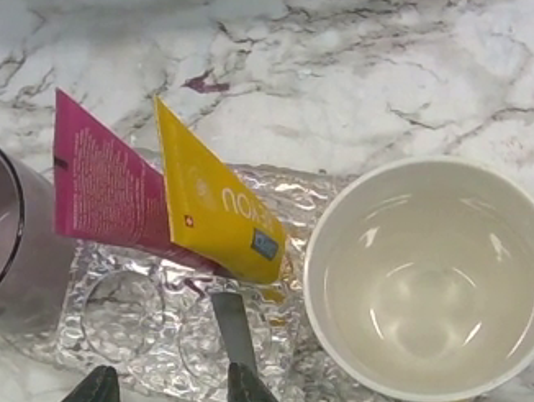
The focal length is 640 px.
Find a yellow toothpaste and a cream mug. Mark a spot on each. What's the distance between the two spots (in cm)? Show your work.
Yellow toothpaste: at (217, 219), depth ~ 20.8 cm
Cream mug: at (434, 278), depth ~ 29.5 cm
Gap in the image plane ~ 10.4 cm
Depth gap = 29.5 - 20.8 = 8.7 cm
Total distance = sqrt(gap in the image plane**2 + depth gap**2) = sqrt(10.4**2 + 8.7**2) = 13.6 cm
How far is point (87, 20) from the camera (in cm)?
39.5
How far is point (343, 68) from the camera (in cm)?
33.7
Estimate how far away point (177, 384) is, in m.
0.339
